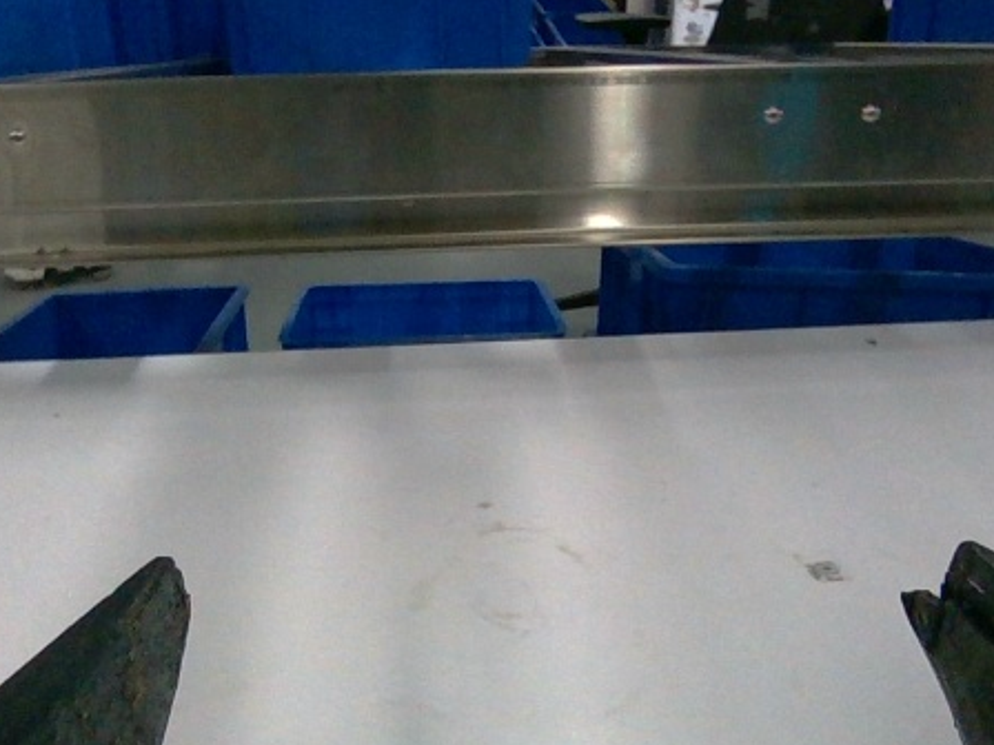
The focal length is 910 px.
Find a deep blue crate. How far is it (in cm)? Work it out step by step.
Position in the image: (138, 335)
Edge pixels: (1, 330), (245, 317)
Span in the image = √((245 - 1)² + (330 - 317)²) = 244 px
True span ≈ 35.8 cm
Distance = focal length · true span / span in the image = 910 · 35.8 / 244 = 133.5 cm
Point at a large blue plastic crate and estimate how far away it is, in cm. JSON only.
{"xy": [748, 289], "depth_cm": 88.6}
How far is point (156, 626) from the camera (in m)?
0.09
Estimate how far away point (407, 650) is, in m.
0.36
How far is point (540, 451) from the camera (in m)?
0.49
